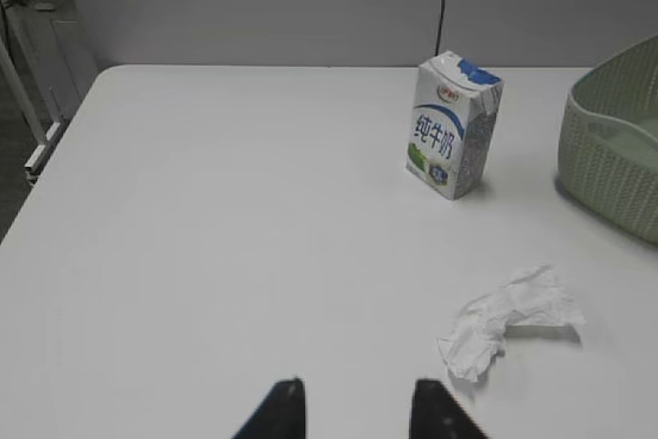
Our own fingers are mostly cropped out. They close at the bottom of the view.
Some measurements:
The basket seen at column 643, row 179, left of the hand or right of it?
Right.

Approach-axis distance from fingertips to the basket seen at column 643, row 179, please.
0.349 m from the fingertips.

